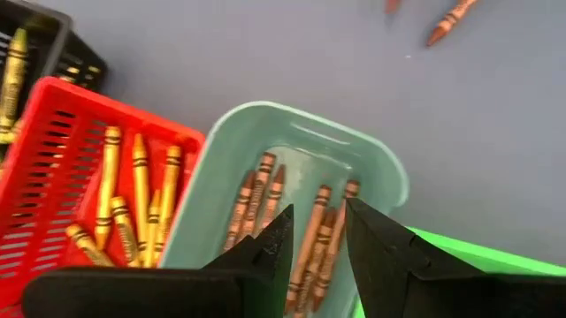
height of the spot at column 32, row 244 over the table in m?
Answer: Approx. 0.029 meters
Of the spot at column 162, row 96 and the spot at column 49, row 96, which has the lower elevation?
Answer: The spot at column 162, row 96
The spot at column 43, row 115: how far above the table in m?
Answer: Approx. 0.052 meters
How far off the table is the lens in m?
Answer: Approx. 0.202 meters
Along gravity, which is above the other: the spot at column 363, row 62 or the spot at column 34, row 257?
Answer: The spot at column 34, row 257
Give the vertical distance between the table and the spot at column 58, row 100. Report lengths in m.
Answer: Approx. 0.048 meters
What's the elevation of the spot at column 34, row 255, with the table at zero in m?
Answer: Approx. 0.026 meters
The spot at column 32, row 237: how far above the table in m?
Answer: Approx. 0.031 meters
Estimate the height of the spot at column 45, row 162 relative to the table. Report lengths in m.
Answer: Approx. 0.039 meters
